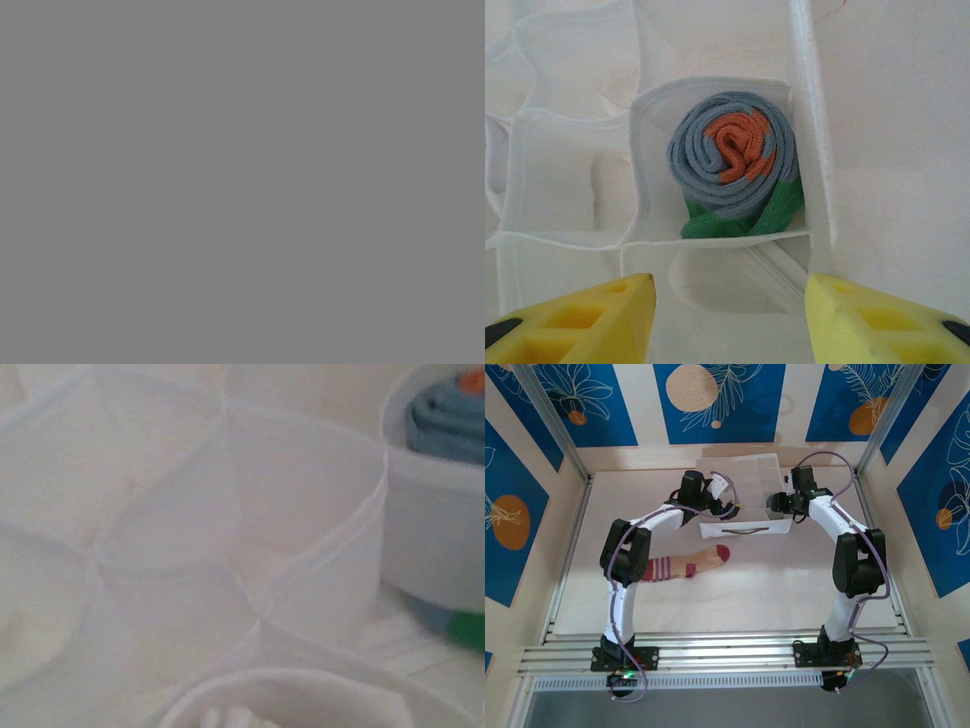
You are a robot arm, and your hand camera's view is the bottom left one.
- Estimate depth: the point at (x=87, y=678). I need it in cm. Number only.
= 19.3
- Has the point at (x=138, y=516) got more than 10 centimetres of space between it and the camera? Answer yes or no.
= yes
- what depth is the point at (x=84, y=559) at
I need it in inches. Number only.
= 7.6
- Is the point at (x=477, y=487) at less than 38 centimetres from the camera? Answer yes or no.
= yes
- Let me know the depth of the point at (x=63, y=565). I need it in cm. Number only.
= 20.3
